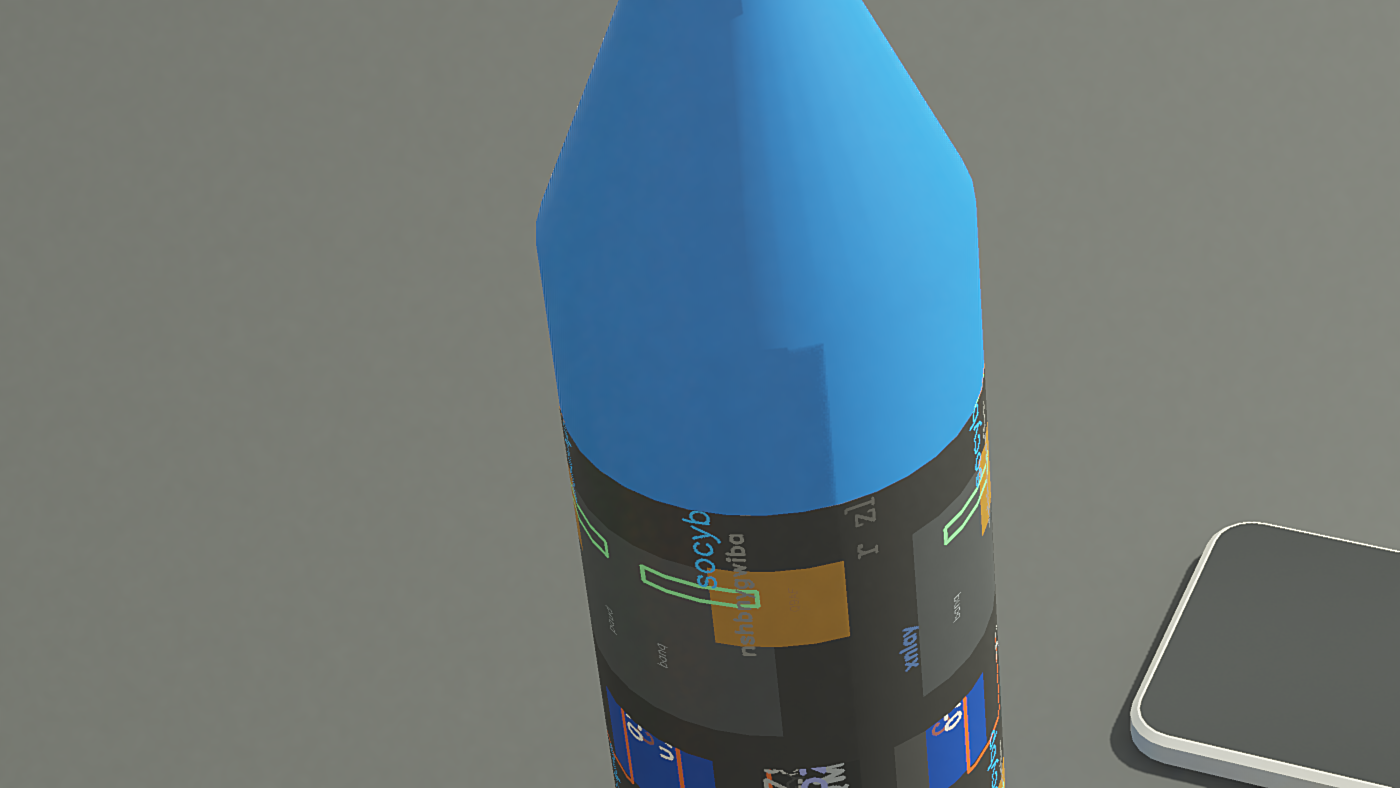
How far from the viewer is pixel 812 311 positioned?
582 millimetres

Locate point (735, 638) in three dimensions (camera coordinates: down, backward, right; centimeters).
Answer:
(4.3, -62.6, 0.6)

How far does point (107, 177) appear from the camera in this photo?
96.5cm

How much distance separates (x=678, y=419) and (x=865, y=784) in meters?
0.092

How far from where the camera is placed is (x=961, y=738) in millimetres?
660

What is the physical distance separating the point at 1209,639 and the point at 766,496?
8.01 inches

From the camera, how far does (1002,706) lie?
0.778m

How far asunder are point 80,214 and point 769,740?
1.235 feet

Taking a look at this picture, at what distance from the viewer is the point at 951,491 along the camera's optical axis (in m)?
0.623

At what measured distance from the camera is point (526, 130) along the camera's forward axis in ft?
3.166

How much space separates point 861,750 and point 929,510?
0.052 m

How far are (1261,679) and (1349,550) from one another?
46 mm

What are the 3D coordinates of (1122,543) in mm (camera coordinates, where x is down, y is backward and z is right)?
(34, -816, 97)

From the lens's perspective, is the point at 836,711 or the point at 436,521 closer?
the point at 836,711

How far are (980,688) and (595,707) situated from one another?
0.150 meters

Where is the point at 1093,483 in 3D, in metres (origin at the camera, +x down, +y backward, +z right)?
(0.021, -0.832, 0.092)

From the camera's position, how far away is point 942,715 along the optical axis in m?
0.651

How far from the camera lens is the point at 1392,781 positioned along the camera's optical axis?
0.739m

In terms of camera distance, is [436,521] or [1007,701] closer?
[1007,701]

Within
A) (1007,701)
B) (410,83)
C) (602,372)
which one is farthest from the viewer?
(410,83)

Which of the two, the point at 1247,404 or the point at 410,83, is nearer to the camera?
the point at 1247,404

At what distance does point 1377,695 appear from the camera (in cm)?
75.9

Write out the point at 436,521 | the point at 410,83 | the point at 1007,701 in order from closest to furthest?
the point at 1007,701 → the point at 436,521 → the point at 410,83
